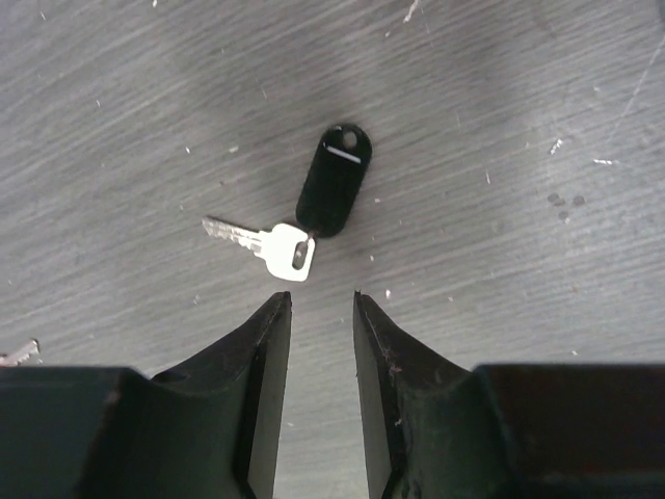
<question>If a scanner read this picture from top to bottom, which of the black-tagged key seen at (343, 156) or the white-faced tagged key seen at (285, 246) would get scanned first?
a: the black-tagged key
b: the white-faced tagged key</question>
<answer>a</answer>
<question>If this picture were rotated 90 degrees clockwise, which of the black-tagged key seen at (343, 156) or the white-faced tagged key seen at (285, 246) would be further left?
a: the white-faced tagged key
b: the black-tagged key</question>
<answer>a</answer>
